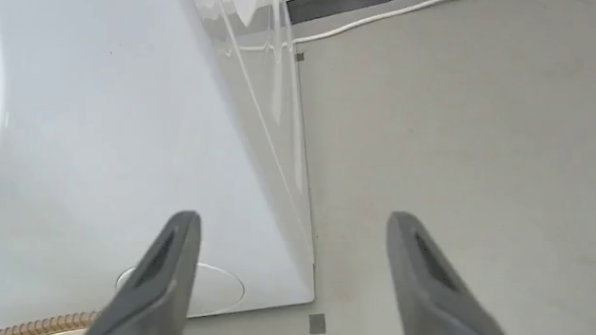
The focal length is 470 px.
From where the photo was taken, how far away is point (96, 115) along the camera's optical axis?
0.836 feet

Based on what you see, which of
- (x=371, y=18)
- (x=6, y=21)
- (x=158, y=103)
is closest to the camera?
(x=6, y=21)

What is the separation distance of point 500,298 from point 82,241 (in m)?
0.381

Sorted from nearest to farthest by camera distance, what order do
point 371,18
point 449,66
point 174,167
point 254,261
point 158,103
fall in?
point 158,103
point 174,167
point 254,261
point 449,66
point 371,18

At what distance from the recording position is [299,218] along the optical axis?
43.9cm

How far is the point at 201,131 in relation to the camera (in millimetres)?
268

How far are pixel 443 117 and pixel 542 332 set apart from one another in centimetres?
29.2

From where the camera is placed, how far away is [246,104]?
29.1 cm

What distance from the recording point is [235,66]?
0.285m

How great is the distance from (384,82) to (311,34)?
0.184m

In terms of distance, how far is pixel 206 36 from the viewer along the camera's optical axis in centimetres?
23.0

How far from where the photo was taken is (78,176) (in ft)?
0.954

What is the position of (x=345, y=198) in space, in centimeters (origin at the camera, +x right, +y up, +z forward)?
(5.6, -3.8, 56.4)

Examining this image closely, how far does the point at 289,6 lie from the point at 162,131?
60.1cm

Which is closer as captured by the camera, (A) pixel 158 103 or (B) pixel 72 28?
(B) pixel 72 28

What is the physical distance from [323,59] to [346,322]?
1.439 ft

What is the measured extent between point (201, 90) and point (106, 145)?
2.87 inches

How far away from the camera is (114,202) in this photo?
312 millimetres

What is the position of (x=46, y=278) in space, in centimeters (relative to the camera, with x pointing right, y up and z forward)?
(-21.7, -9.5, 38.4)

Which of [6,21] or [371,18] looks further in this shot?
[371,18]

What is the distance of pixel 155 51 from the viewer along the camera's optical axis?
0.748ft

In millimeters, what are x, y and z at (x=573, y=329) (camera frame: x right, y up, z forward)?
(248, -146, 415)

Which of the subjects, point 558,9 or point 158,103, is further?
point 558,9
